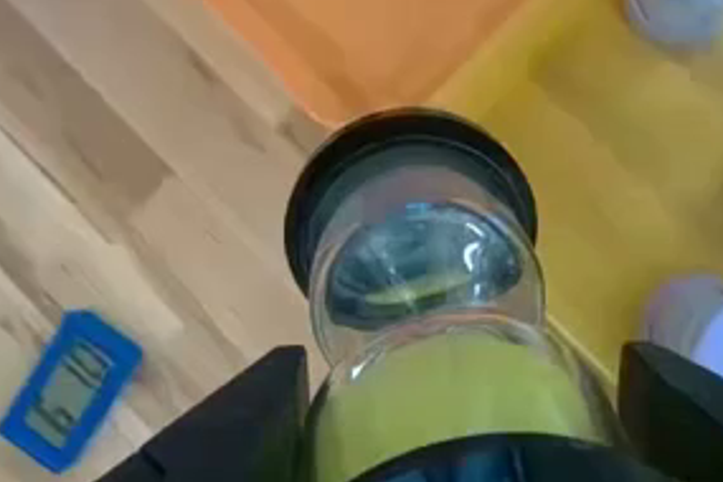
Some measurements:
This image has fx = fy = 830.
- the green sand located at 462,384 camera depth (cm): 8.2
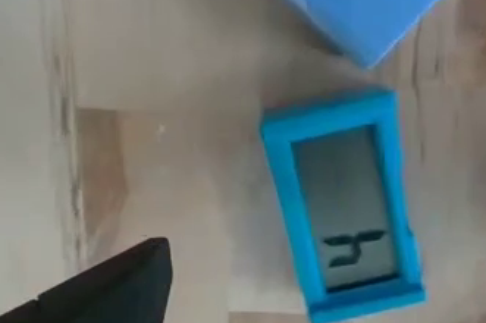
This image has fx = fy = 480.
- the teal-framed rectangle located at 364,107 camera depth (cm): 12.0
